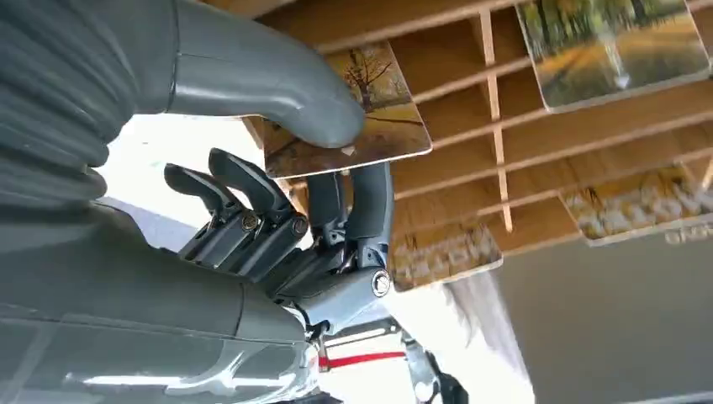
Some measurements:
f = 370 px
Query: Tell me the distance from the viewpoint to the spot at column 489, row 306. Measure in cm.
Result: Estimated at 62.9 cm.
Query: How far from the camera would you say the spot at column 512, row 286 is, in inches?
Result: 13.5 in, roughly.
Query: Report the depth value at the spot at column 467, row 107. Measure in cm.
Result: Estimated at 16.7 cm.
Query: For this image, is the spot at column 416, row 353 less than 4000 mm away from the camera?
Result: yes
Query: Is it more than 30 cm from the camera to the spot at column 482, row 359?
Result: yes
